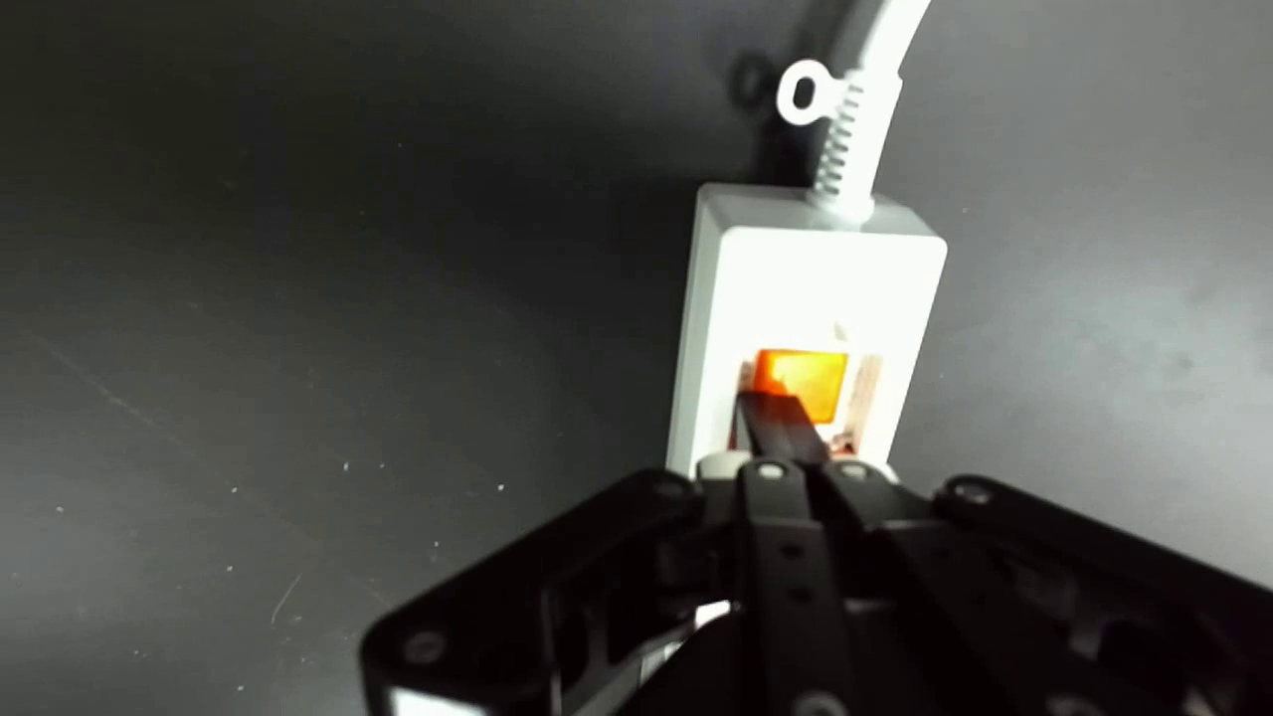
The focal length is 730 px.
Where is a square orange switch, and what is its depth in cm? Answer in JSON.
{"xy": [812, 383], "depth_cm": 17.0}
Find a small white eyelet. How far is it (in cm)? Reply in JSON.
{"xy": [820, 96], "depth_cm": 16.7}
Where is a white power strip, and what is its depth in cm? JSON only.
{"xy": [825, 289], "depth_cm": 16.1}
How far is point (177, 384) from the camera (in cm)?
20.2
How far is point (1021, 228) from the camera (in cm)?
19.4
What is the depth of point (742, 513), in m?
0.113
